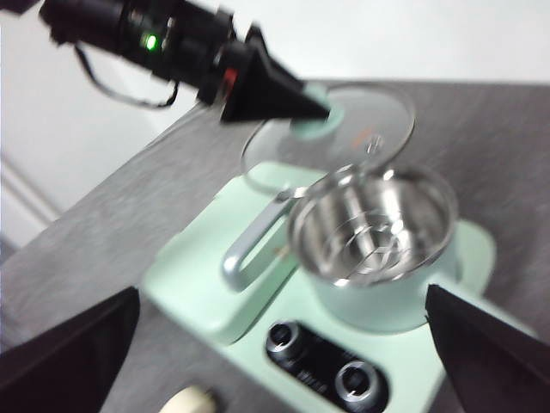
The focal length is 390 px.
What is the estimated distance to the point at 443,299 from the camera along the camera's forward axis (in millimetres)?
110

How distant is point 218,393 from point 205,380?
2.5cm

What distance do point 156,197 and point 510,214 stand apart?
0.607 m

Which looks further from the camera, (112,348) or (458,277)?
(458,277)

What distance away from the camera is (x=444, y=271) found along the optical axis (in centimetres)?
31.9

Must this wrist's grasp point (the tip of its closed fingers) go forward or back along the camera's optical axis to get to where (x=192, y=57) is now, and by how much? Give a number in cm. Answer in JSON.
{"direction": "forward", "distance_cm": 15.7}

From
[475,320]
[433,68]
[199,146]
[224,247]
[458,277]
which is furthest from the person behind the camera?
[199,146]

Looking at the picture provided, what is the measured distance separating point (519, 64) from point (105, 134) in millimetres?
1374

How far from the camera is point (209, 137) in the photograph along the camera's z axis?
0.885 meters

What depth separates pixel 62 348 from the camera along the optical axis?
86mm

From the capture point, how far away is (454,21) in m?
0.658

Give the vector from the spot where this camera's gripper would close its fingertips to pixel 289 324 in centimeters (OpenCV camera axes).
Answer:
(0.6, 8.8, 25.9)

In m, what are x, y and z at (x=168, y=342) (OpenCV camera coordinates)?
(-0.148, 0.179, 0.510)

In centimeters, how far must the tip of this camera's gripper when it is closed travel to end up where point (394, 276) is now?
20.5

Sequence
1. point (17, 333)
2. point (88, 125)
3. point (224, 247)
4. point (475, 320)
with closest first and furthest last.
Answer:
point (475, 320) < point (224, 247) < point (17, 333) < point (88, 125)

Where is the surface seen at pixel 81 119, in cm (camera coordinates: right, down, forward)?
(-73.1, -31.4, 142.0)

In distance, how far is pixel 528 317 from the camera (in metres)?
0.384

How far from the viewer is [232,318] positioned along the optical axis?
1.314 ft

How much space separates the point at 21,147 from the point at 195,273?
1.190 m

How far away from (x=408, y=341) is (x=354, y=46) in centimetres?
64.2

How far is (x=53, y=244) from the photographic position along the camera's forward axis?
0.773 metres

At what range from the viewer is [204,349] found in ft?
1.586

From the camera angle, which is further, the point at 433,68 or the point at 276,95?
the point at 433,68

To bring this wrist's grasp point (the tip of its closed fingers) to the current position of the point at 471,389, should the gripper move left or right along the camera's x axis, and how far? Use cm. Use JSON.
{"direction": "right", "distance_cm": 4.7}

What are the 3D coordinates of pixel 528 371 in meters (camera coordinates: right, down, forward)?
(0.049, 0.033, 0.077)

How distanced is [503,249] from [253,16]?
75.1 centimetres

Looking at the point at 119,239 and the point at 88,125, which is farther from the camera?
the point at 88,125
